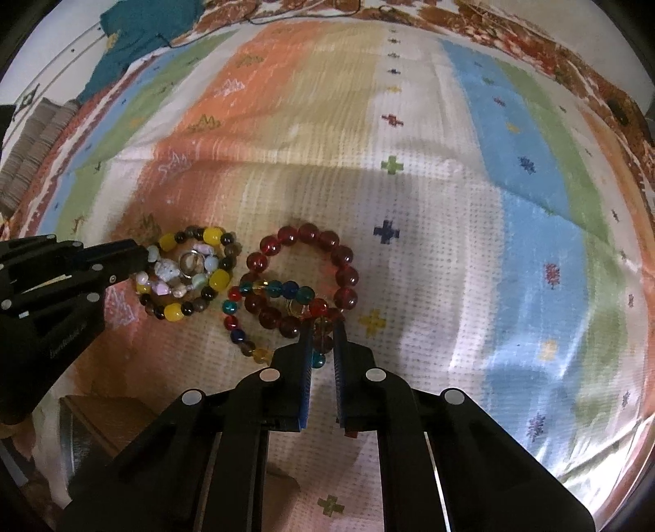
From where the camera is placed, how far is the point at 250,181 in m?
0.17

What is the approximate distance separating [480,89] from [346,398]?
0.36 meters

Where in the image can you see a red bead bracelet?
(348, 276)

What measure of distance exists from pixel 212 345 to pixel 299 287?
0.218 feet

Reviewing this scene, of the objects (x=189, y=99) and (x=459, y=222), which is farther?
(x=189, y=99)

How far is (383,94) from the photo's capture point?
0.669 ft

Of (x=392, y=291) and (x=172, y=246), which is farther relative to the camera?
(x=172, y=246)

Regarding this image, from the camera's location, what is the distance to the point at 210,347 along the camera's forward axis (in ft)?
0.46

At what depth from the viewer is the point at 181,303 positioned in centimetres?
14.7

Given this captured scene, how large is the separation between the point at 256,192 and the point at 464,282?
0.501ft

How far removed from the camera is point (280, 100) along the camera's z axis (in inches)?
8.25

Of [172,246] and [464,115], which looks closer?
[172,246]

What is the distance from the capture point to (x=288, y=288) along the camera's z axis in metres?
0.14

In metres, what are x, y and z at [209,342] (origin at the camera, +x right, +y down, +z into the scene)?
(-0.074, 0.047, 0.141)

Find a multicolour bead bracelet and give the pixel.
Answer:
(245, 343)

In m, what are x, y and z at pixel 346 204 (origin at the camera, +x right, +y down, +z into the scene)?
(0.013, -0.042, 0.163)

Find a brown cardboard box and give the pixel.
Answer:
[107, 426]

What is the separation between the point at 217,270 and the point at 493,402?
0.20 m

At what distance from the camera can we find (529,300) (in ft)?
0.44

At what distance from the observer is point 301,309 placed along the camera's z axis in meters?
0.14
